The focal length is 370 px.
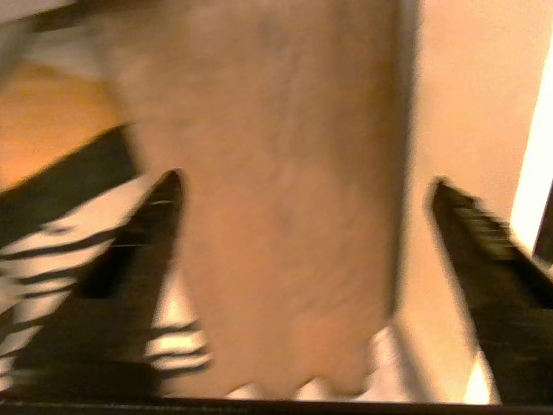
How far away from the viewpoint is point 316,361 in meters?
0.880

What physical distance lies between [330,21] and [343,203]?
0.300m

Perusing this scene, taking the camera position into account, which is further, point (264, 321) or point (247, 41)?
point (264, 321)

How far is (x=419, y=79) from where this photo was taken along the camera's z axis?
0.551 metres

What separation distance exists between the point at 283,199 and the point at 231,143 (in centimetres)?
13.5

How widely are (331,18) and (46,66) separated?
0.416 meters

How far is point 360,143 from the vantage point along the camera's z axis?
24.14 inches

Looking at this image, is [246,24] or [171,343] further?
[171,343]

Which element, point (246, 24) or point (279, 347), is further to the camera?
point (279, 347)

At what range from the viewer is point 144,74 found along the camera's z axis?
1.782 ft

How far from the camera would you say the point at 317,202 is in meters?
0.665

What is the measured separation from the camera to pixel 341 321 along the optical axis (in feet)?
2.684

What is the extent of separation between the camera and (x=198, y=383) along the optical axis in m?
0.876

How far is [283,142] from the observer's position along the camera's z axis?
1.990ft

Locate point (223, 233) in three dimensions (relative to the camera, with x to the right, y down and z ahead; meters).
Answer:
(-0.099, 0.048, 0.687)

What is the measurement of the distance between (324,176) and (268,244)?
16.9 centimetres

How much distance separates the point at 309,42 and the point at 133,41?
0.819 ft

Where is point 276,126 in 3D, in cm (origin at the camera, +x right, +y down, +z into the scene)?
(-0.1, -13.0, 59.3)

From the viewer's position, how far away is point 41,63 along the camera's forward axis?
1.729ft

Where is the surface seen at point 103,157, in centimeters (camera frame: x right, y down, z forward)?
(-28.1, -8.2, 59.9)

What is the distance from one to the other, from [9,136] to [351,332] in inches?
29.88
